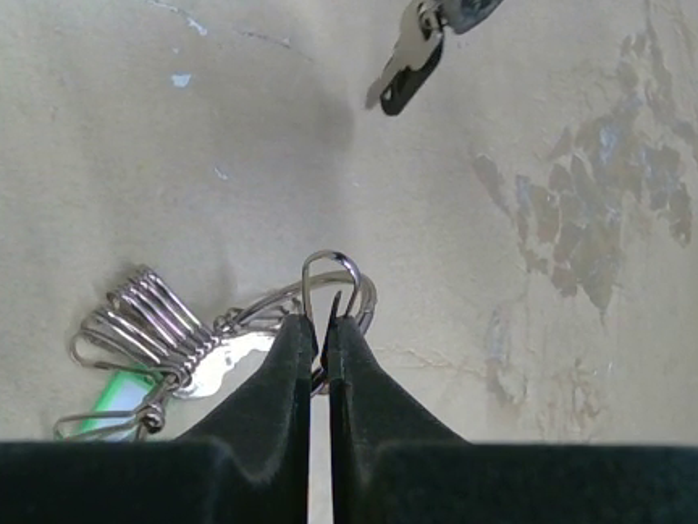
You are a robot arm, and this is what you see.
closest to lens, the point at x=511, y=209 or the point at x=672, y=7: point at x=511, y=209
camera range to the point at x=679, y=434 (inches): 14.8
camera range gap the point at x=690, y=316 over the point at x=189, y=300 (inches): 6.1
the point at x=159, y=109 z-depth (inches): 8.9
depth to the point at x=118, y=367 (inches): 8.5
